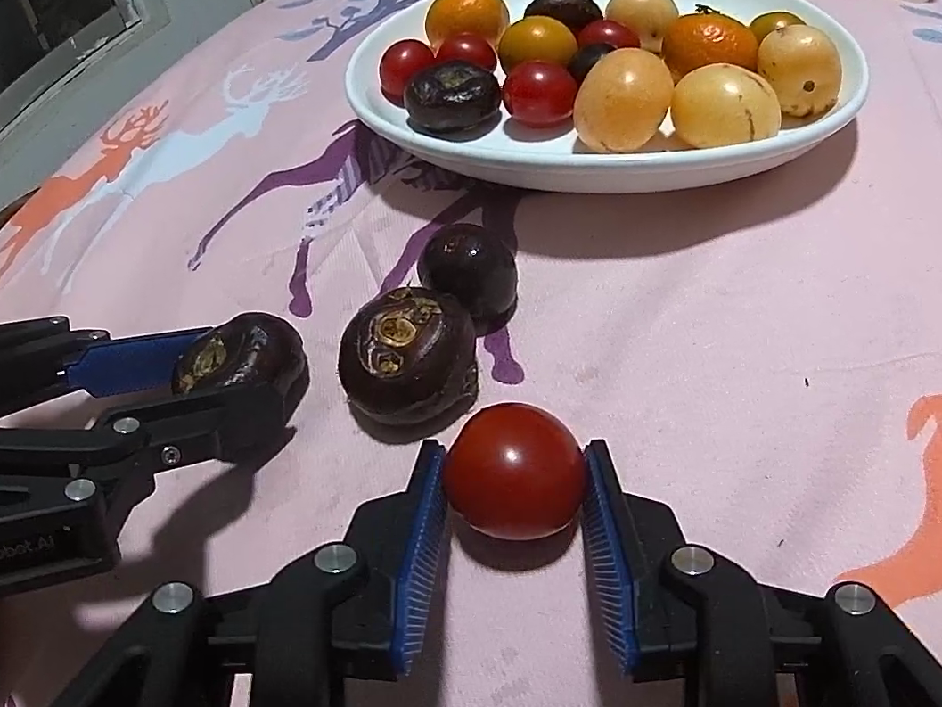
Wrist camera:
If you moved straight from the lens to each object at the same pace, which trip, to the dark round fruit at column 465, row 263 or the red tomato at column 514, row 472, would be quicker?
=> the red tomato
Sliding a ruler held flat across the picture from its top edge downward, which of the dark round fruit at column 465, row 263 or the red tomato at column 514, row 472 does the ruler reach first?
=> the dark round fruit
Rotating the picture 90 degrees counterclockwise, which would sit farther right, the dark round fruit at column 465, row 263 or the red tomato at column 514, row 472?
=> the red tomato
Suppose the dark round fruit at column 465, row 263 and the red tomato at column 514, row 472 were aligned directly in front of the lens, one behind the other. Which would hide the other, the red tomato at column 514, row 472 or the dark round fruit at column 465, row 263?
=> the red tomato
